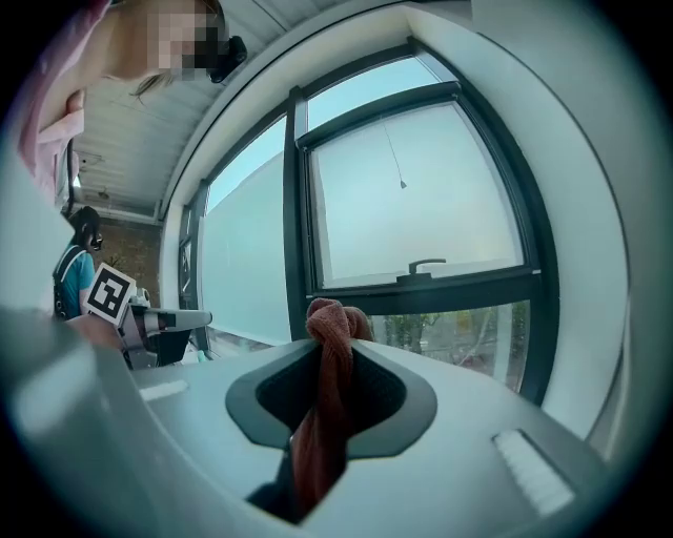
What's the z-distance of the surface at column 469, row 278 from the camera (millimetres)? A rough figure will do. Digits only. 395
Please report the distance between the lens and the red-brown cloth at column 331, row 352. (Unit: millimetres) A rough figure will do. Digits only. 82
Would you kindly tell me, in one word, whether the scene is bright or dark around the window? Bright
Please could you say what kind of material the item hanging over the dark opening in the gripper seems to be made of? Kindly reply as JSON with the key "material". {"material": "fabric"}
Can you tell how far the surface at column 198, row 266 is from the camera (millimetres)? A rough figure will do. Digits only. 1553
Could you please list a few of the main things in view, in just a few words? Window, blinds, cloth, gripper, people, square marker
